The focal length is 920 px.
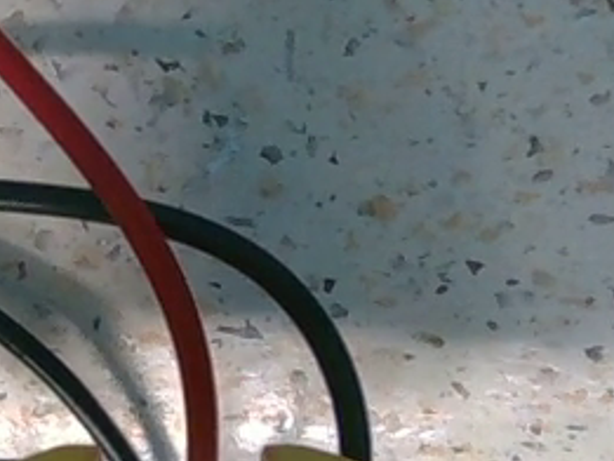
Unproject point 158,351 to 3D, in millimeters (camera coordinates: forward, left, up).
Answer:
(116, 19, -15)

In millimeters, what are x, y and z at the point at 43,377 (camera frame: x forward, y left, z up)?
(111, 32, -18)

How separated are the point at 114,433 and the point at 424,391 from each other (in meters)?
0.04

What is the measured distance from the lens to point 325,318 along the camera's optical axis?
0.373 ft

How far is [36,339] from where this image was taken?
0.11m

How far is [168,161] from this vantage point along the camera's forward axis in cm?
10.8

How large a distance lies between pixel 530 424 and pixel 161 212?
0.05m

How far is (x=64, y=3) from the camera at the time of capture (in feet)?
0.34

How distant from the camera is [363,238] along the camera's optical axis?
0.11 metres

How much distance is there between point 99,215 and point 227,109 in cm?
1.9

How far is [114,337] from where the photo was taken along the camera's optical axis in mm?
115

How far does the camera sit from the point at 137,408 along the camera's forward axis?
0.12m

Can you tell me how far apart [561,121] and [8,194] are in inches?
2.51

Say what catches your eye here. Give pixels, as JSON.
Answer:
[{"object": "red cable", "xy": [59, 130]}]

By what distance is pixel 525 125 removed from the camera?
0.11m
